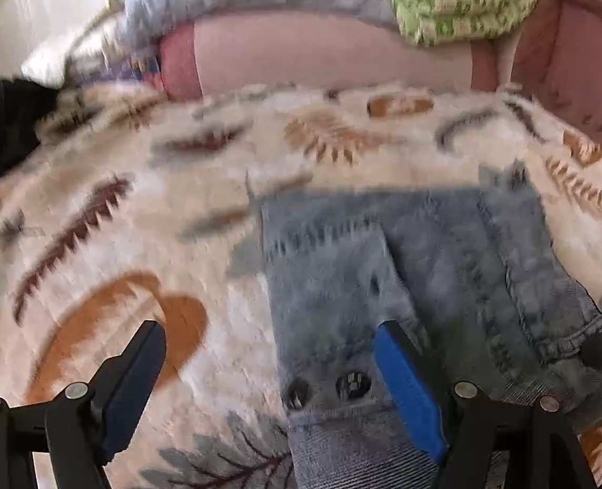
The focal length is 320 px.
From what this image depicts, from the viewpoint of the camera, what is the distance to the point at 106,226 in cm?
28.5

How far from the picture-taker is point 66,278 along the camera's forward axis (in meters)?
0.232

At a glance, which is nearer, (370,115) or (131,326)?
(131,326)

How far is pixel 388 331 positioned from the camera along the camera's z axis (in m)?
0.110

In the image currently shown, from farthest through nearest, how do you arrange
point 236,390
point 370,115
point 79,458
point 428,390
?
point 370,115 > point 236,390 > point 428,390 > point 79,458

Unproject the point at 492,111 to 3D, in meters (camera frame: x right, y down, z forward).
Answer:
(0.363, -0.241, 0.489)

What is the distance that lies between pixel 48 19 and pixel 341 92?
96.6cm

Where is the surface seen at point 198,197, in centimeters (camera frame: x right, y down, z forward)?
(-10.4, -4.8, 31.6)

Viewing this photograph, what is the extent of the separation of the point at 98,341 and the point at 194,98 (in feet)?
1.897

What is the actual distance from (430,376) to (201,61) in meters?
0.688

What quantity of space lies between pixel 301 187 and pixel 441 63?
21.23 inches

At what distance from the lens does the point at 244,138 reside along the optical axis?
412 millimetres

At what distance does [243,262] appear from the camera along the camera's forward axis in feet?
0.824

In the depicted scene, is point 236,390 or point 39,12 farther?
point 39,12

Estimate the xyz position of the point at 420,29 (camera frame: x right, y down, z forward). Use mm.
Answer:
(248, -416, 504)

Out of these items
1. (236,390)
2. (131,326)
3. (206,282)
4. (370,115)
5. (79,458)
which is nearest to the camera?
(79,458)

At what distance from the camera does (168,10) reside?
50.3cm

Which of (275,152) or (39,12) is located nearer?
(275,152)

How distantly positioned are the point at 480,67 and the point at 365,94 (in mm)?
350

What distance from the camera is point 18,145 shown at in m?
0.415

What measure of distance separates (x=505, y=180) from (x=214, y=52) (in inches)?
22.80

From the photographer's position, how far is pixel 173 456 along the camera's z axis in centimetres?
14.2

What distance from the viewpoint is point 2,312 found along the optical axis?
19.0cm
